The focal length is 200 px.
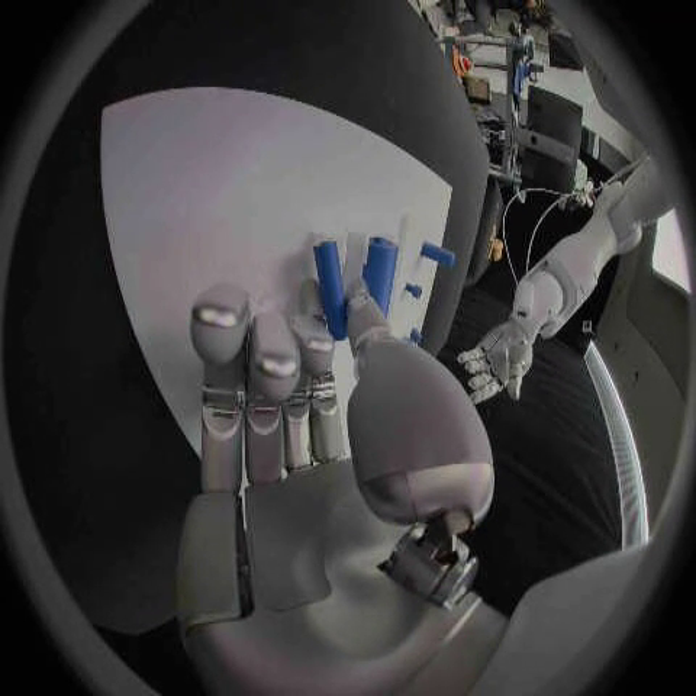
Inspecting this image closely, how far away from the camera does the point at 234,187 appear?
75 mm

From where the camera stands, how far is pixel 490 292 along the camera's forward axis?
2425 mm

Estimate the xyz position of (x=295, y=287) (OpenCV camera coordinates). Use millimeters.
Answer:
(-32, -32, 126)

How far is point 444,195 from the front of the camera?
0.235m

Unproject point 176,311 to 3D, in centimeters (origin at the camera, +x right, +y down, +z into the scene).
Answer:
(-8.4, -1.4, 7.6)

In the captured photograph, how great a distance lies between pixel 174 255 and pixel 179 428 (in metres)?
0.087

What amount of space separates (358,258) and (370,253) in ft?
0.074

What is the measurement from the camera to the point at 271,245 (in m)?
0.103

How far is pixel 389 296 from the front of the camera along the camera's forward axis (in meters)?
0.155

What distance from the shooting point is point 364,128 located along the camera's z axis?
4.36 inches

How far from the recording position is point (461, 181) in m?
0.279

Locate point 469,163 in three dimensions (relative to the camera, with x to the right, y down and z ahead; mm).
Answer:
(257, -299, 278)

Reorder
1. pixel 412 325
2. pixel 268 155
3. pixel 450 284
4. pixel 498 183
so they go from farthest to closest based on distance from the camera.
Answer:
pixel 498 183 → pixel 450 284 → pixel 412 325 → pixel 268 155

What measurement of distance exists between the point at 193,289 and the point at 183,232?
23 mm

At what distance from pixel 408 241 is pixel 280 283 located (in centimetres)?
15.4

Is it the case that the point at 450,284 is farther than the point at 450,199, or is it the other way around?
the point at 450,284

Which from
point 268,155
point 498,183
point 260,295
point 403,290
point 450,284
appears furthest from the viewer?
point 498,183

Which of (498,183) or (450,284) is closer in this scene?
(450,284)

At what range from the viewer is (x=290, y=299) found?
0.127 meters

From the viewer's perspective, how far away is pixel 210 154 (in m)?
0.060

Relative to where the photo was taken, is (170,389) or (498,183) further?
(498,183)

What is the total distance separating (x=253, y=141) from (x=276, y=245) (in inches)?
1.95
